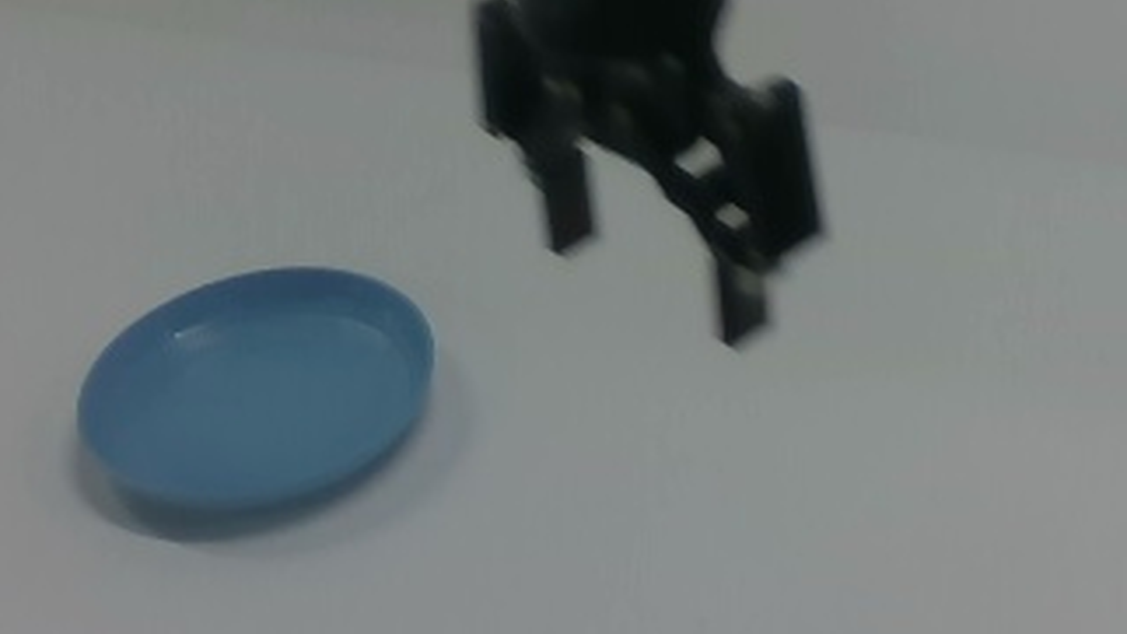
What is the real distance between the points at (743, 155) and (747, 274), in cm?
5.6
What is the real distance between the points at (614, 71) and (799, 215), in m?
0.080
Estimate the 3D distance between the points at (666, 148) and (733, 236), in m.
0.037
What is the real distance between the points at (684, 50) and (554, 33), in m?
0.043
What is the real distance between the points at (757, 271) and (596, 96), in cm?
8.3
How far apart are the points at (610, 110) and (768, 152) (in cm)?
6.0
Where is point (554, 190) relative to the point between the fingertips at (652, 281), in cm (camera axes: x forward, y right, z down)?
1.2, -3.6, -3.4
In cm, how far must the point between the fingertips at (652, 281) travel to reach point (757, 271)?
6.1
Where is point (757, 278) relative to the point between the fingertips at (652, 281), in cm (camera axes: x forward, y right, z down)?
-5.2, 3.3, -0.3
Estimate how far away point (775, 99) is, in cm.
69.2
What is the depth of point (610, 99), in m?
0.723
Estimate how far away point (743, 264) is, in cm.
72.7
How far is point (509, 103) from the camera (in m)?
0.794
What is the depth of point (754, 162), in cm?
69.1
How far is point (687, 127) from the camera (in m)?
0.714
